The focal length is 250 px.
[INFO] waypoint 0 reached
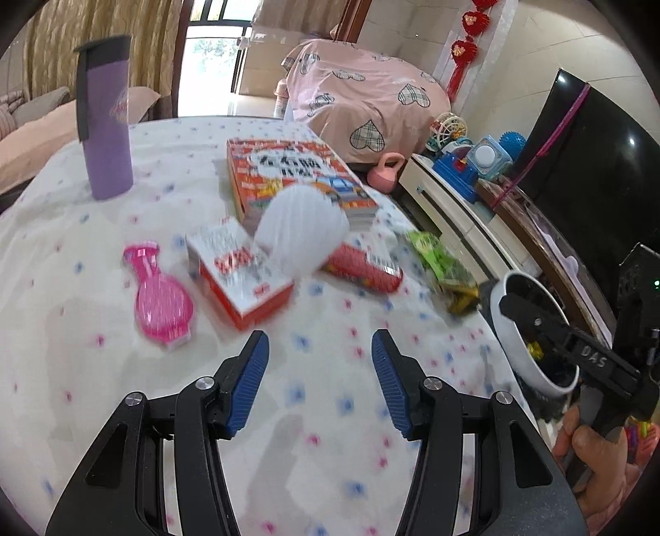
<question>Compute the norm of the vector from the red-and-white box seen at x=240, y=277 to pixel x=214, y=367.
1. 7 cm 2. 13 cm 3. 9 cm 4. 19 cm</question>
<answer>1</answer>
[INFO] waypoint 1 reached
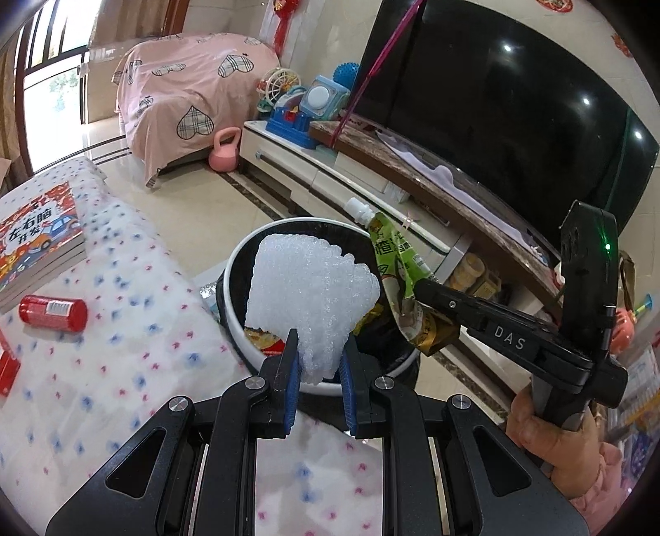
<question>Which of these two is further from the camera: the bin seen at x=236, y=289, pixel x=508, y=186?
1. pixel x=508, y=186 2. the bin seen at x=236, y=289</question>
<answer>1</answer>
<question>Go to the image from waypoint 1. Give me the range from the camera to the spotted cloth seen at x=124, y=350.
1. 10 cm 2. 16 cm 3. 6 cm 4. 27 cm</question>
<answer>2</answer>
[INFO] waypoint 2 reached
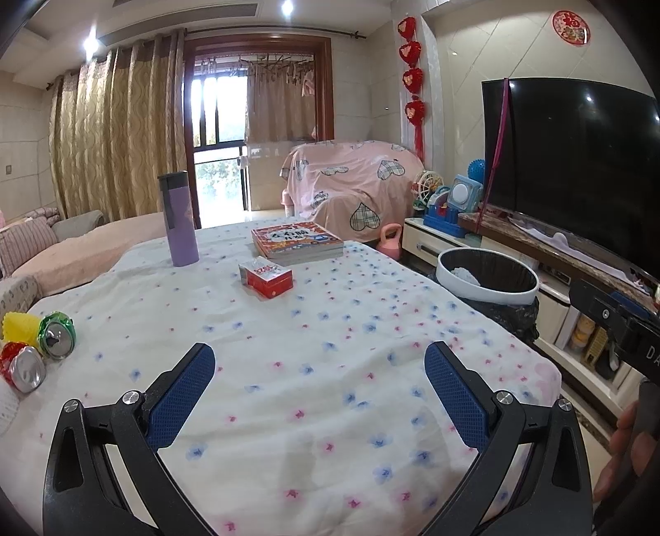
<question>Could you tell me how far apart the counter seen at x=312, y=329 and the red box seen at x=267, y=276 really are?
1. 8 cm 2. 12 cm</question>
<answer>2</answer>
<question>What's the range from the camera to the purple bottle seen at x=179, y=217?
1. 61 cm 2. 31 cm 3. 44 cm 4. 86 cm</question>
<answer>3</answer>
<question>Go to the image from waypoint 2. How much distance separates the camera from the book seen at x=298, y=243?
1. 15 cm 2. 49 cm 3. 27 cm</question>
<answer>2</answer>
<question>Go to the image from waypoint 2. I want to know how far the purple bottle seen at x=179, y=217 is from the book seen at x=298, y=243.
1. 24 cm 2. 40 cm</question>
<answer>1</answer>
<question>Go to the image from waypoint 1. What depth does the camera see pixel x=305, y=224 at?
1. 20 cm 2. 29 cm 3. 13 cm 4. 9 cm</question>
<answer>2</answer>
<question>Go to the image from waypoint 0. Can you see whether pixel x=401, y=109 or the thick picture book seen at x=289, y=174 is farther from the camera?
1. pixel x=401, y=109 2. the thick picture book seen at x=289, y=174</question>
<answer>1</answer>
